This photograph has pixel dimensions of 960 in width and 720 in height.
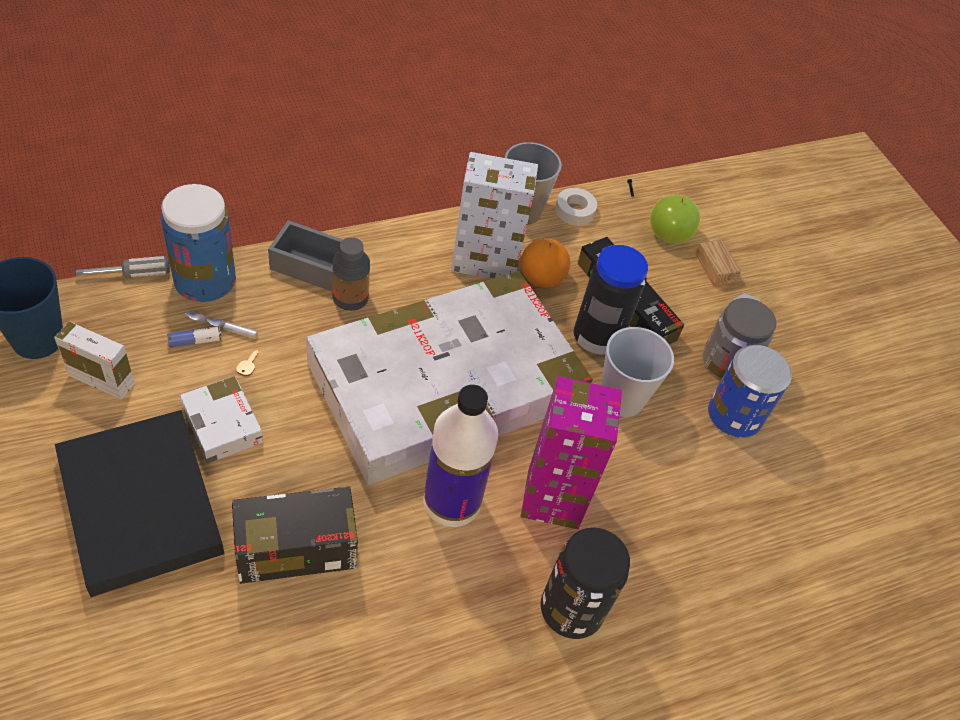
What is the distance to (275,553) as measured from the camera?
102.7cm

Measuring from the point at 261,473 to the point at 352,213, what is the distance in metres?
1.366

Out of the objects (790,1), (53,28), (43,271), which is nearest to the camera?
(43,271)

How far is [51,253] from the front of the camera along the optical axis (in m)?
2.235

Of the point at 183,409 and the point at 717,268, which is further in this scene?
the point at 717,268

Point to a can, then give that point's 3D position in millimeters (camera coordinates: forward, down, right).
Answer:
(749, 391), at (1188, 38, 328)

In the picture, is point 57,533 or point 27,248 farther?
point 27,248

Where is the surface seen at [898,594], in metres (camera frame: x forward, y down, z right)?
(1.159, 0.278, 0.497)

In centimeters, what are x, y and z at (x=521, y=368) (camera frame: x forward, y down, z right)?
(122.2, 1.1, 5.2)

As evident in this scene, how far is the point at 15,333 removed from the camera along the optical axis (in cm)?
115.8

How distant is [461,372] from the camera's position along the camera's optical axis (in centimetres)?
120.7

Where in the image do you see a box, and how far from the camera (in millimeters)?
(95,360), 1141 millimeters

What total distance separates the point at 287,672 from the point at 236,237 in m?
1.500

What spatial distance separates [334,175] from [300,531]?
1.608 metres

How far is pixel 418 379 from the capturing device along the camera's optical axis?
1193 millimetres

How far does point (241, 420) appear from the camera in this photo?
1.160m

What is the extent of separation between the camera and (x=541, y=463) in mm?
1059

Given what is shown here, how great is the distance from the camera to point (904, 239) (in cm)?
153.4

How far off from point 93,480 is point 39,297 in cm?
27.1
